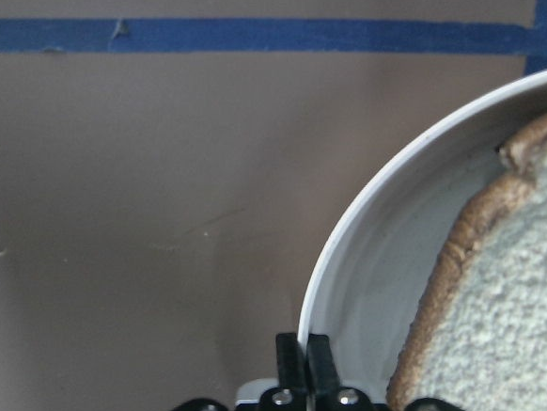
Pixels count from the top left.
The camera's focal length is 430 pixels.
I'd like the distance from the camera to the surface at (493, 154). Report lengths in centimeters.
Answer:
15.8 cm
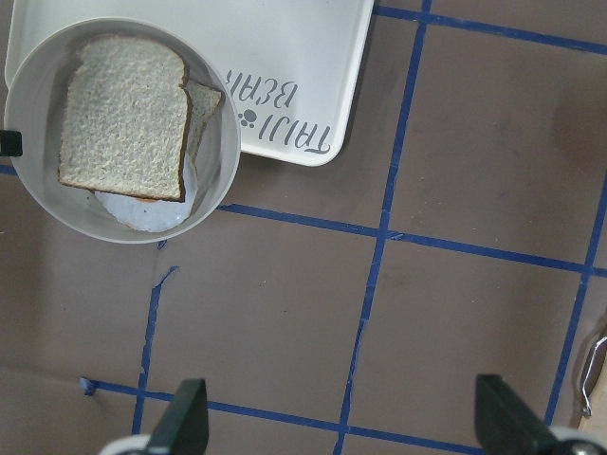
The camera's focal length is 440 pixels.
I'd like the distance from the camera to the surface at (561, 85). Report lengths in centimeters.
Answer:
47.8 cm
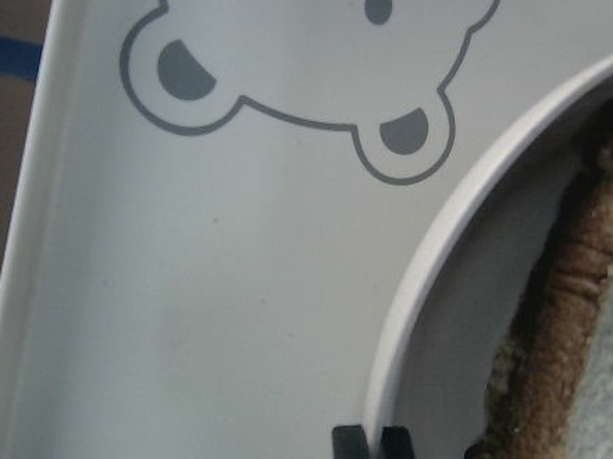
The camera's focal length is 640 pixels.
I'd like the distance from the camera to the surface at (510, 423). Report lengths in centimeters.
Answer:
16.8 cm
